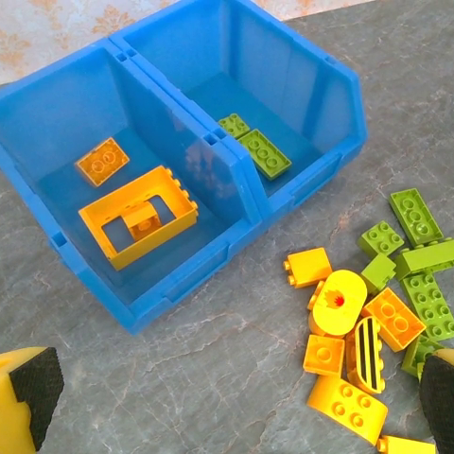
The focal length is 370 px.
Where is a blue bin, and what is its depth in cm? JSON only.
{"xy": [184, 274], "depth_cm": 31.8}
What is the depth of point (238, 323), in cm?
35.6
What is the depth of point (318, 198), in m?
0.42
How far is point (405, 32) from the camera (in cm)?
55.9
